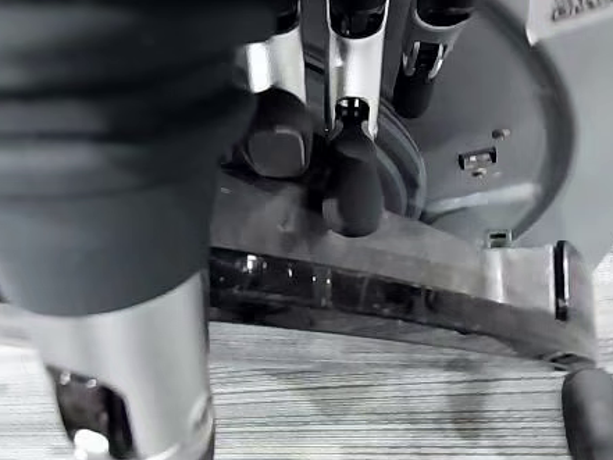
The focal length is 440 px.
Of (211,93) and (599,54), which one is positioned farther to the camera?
(599,54)

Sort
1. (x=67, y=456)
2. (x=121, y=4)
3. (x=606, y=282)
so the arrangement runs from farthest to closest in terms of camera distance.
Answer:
(x=67, y=456) → (x=606, y=282) → (x=121, y=4)

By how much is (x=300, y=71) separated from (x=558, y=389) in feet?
1.868

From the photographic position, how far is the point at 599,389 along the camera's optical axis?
0.462 m

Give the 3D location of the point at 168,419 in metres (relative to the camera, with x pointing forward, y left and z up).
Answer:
(0.072, 0.022, -0.030)

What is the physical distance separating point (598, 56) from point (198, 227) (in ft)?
0.543

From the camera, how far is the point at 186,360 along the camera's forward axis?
65mm

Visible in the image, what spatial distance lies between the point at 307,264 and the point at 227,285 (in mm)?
27

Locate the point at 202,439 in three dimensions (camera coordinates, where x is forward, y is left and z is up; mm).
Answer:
(105, 24, -49)

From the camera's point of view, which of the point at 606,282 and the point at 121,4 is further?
the point at 606,282

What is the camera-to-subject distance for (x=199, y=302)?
0.064m

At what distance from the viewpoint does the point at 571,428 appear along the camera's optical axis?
0.482 m

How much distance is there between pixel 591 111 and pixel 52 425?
0.976m

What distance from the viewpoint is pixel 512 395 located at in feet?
1.827

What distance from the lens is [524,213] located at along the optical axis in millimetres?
284

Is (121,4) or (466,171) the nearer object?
(121,4)

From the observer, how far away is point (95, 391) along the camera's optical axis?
60 mm

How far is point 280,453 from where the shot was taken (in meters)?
0.652

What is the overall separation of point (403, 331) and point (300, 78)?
3.85 inches

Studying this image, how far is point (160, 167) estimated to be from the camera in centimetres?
6.1

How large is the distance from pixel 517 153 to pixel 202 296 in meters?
0.204

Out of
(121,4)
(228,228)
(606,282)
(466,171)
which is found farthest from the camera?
(606,282)

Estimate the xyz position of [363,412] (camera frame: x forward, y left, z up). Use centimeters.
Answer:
(62.0, -8.0, -25.3)
